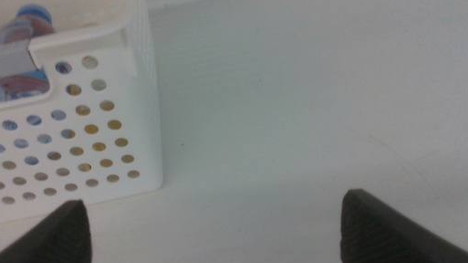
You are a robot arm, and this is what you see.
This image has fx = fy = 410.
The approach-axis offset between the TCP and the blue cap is 14.0 inches.
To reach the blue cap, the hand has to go left.
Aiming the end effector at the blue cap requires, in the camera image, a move up.
